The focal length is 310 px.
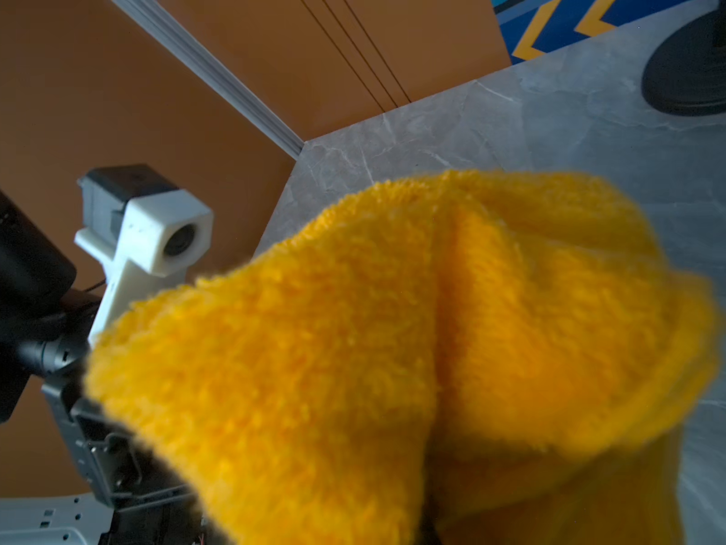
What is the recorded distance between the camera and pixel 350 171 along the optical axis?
2.128ft

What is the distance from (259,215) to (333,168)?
280mm

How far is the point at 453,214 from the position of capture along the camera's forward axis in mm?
62

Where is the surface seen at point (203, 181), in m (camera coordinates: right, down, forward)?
(-0.392, -0.209, 0.758)

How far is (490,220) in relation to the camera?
0.060 m

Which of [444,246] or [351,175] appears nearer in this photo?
[444,246]

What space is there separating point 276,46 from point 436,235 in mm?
733

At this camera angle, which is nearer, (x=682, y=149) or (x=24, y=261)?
(x=24, y=261)

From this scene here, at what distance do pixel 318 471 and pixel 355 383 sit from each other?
0.013 m

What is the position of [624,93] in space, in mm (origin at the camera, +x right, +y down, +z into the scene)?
(293, -187, 331)

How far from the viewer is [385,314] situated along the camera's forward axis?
0.178 feet

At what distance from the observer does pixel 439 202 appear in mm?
63

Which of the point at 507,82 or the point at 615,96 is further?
the point at 507,82

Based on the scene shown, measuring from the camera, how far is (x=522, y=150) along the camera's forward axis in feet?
1.278

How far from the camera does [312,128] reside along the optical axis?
2.711 ft

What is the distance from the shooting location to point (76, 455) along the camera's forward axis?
0.461ft

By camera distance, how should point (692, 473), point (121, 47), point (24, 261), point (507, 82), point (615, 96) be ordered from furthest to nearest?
point (121, 47)
point (507, 82)
point (615, 96)
point (692, 473)
point (24, 261)

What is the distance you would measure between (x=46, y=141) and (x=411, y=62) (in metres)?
0.688

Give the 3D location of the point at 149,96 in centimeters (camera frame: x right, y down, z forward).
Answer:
(-46.6, -35.9, 66.9)

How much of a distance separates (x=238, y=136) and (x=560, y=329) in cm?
89.7

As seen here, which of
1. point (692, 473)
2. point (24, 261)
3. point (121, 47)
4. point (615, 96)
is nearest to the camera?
point (24, 261)

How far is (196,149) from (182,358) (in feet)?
2.744

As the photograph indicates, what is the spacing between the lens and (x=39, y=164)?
572 mm
